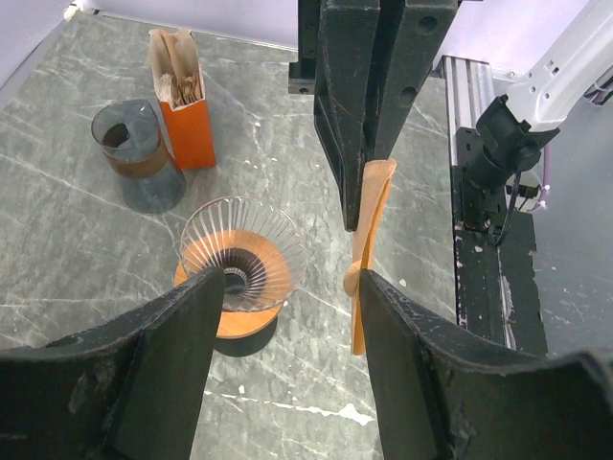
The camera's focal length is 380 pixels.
### From this vantage point, how far off is pixel [589, 322] (centimetres)? Tell me briefly.
The range from the camera to pixel [589, 322] is 50 cm.

### From this vantage point, how far off is pixel [503, 151] (centimetres)? Tell me briefly.
The range from the camera to pixel [503, 151] is 49 cm.

### From this vantage point, how far off is pixel [238, 240] (centimetres)? Tell me briefly.
The range from the camera to pixel [238, 240] is 33 cm.

### From this vantage point, how far off is pixel [300, 241] (centimetres)? Tell me briefly.
The range from the camera to pixel [300, 241] is 30 cm.

### From this vantage point, how far off is pixel [179, 409] (centimetres)? Tell me briefly.
The range from the camera to pixel [179, 409] is 10 cm.

### From this vantage point, how far off is pixel [316, 441] (centimetres)? Tell me briefly.
The range from the camera to pixel [316, 441] is 41 cm.

### What is the distance between pixel [300, 241] and pixel [316, 441], measured point to point (centimetres)? Tell me briefly.
Pixel [300, 241] and pixel [316, 441] are 24 cm apart.

